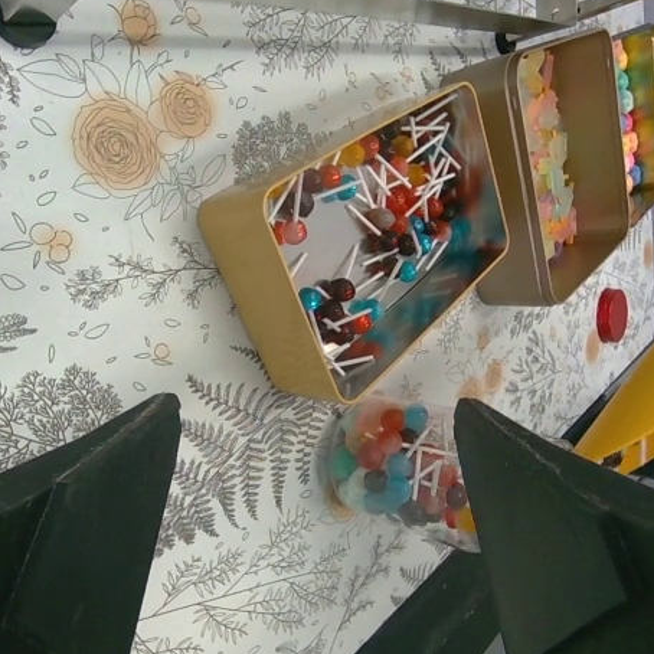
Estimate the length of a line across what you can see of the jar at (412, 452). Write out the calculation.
True size ≈ 6.7 cm
Endpoints: (400, 522), (422, 403)
Size in pixels = √((422 - 400)² + (522 - 403)²) = 121 px
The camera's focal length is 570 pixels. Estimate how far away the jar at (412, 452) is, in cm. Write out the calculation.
Distance = focal length × true size / size in pixels = 570 × 6.7 / 121 = 31.6 cm
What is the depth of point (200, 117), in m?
0.270
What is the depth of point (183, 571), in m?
0.279
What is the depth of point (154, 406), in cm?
13.3
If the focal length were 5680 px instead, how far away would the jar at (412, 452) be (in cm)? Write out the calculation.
Distance = focal length × true size / size in pixels = 5680 × 6.7 / 121 = 314.5 cm
